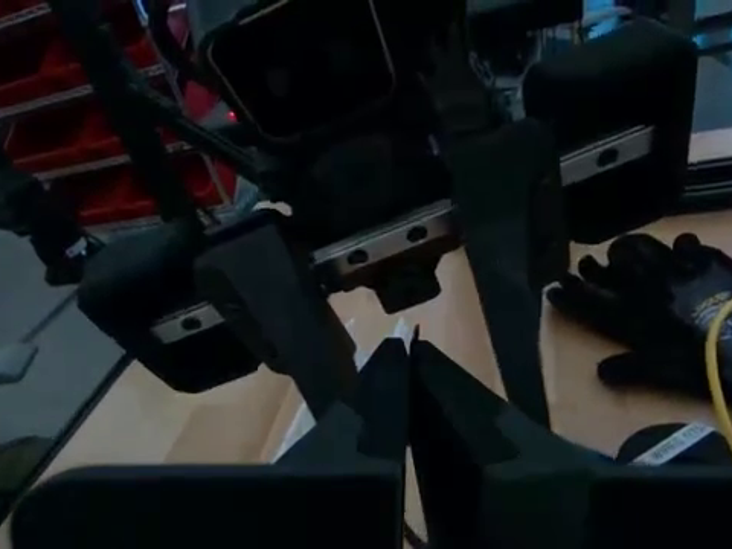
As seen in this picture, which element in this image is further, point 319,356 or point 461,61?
point 461,61

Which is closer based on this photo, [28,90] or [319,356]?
[319,356]

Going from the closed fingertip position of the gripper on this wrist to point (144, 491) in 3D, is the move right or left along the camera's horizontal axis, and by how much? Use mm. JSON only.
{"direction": "left", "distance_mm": 25}

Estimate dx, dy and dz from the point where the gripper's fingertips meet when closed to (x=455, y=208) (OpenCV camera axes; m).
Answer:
(0.016, -0.037, 0.029)

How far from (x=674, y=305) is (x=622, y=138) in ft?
0.85

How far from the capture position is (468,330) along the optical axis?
0.43m

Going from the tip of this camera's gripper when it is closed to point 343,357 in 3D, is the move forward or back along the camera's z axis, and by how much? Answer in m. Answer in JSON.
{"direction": "forward", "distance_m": 0.022}

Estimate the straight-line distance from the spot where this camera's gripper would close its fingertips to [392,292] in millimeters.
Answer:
71

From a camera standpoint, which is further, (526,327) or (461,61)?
(461,61)

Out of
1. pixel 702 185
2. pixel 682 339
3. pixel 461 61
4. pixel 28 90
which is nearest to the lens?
pixel 461 61

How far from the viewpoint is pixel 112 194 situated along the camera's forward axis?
2.24 meters

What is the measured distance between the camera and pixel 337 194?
159mm

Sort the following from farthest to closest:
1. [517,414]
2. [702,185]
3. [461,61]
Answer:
[702,185] > [461,61] > [517,414]

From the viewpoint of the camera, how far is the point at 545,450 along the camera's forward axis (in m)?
0.06

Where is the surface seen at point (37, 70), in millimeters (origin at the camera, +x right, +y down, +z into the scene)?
(-1312, -813, 1938)

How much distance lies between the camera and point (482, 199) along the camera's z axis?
0.13 meters

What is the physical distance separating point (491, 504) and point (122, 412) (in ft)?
1.59

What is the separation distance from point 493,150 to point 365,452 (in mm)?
99

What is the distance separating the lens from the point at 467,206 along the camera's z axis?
134 millimetres

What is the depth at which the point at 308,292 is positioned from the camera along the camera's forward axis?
0.14 meters

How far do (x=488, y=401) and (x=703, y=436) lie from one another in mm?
253

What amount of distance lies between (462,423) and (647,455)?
0.25 m

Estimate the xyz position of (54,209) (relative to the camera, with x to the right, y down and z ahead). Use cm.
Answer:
(-42.6, -8.9, 66.6)

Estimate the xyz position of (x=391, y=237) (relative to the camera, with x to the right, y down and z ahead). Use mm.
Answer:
(8, -12, 157)

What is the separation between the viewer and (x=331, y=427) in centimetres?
6.6

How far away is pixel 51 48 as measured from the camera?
6.264 ft

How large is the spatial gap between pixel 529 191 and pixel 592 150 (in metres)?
0.04
